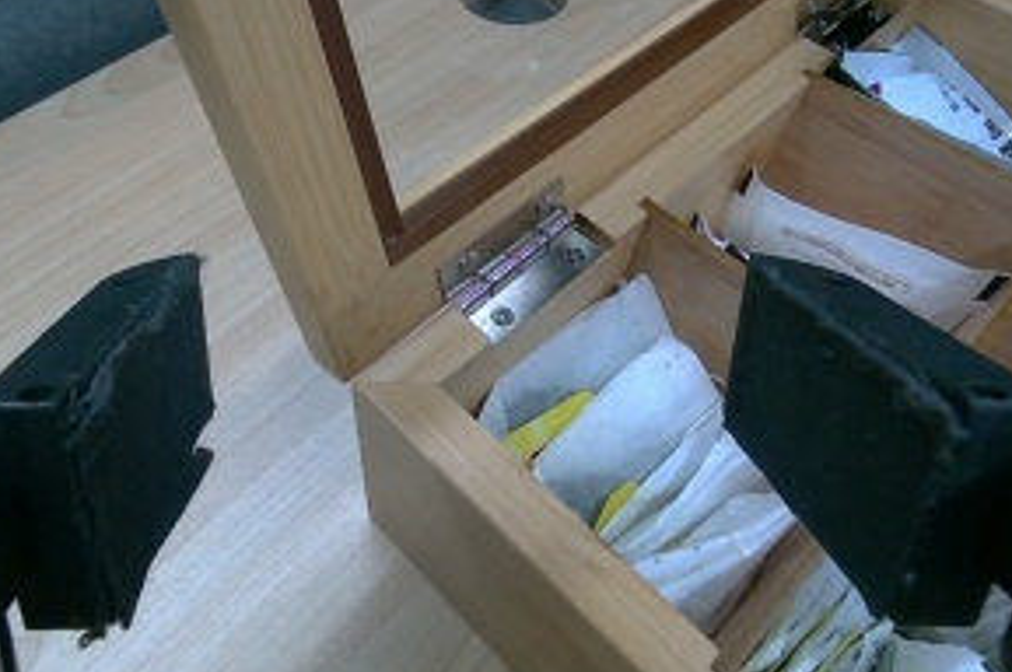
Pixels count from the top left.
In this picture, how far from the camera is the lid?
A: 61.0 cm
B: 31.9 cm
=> B
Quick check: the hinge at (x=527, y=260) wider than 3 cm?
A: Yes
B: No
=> B
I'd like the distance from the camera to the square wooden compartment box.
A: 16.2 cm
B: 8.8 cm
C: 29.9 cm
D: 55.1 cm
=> C
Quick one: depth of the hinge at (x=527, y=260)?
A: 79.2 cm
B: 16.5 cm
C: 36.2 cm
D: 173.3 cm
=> B
